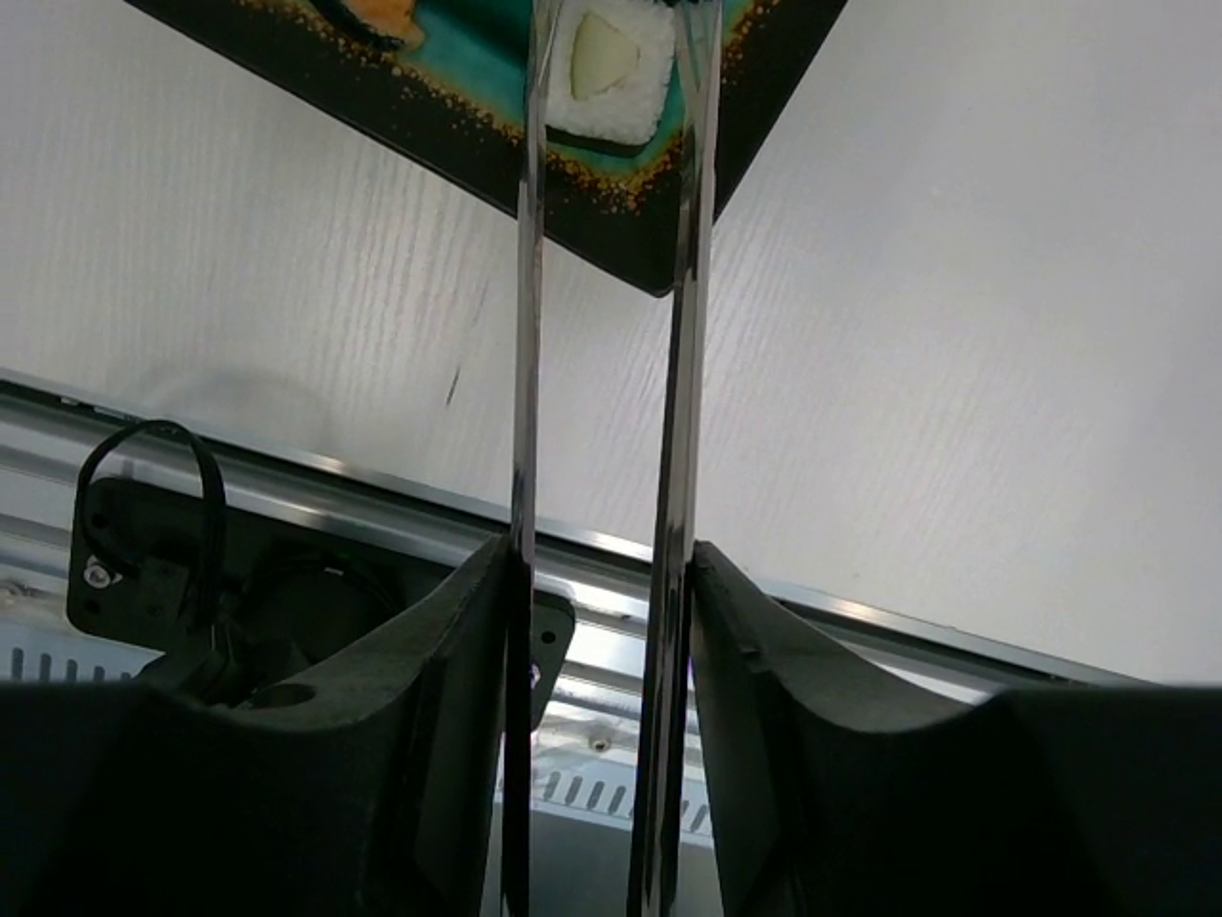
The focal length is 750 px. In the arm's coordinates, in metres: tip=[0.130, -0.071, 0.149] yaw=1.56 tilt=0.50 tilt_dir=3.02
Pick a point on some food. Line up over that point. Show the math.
Food: at (613, 56)
Going straight down, the gripper lands at: (587, 382)
Offset right in the picture ≈ 0.007 m
Offset up in the picture ≈ 0.105 m
Picture right, in the arm's axes = (cos(yaw), sin(yaw)) = (cos(1.56), sin(1.56)) = (0.011, 1.000)
Picture up, in the arm's axes = (-sin(yaw), cos(yaw)) = (-1.000, 0.011)
Move = offset right × picture right + offset up × picture up = 0.007 × (0.011, 1.000) + 0.105 × (-1.000, 0.011) = (-0.105, 0.008) m
Target = tip + move = (0.130, -0.071) + (-0.105, 0.008) = (0.025, -0.063) m
Distance to move = √((-0.105)² + 0.008²) = 0.105 m
Lined up before moving (within 0.02 m)? 0.105 ≥ 0.02, so no
